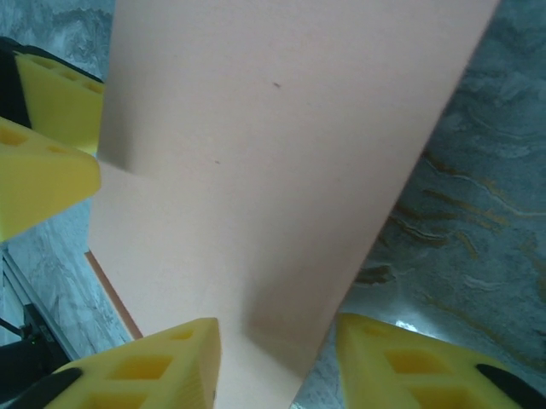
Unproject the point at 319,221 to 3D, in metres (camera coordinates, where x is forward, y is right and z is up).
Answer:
(0.081, 0.011, -0.004)

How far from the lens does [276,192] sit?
0.088m

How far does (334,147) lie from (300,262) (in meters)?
0.030

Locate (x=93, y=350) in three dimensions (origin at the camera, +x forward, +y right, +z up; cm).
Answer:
(30.8, -16.9, -13.6)

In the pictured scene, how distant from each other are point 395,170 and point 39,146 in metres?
0.117

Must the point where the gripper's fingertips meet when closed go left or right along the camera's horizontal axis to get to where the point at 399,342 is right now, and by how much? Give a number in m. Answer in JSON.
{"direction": "right", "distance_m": 0.027}

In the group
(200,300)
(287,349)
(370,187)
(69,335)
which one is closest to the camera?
(370,187)

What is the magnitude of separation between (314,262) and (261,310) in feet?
0.084

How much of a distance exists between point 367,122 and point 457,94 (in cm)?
3.8

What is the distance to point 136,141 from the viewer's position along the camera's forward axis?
13.6 centimetres

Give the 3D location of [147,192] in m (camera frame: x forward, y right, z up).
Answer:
(0.135, -0.052, 0.005)

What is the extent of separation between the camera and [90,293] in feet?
0.987

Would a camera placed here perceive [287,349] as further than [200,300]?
No

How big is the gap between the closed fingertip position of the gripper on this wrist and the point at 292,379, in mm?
17

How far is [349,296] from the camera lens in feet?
0.388

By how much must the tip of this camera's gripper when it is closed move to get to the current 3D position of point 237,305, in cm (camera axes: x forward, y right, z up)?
(1.0, -1.2, 0.4)

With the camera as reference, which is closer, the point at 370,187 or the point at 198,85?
the point at 370,187

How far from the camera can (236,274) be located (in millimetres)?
102

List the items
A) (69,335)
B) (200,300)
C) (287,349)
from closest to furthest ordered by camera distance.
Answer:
1. (287,349)
2. (200,300)
3. (69,335)

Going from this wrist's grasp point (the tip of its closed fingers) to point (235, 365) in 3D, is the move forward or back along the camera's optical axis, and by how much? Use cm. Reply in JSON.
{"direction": "forward", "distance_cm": 2.0}

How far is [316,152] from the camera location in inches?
3.15

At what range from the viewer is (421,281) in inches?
3.96

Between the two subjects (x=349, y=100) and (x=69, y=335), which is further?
(x=69, y=335)

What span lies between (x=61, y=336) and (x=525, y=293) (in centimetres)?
45.0

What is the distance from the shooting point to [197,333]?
80 millimetres

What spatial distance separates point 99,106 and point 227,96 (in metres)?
0.107

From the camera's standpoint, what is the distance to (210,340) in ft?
0.274
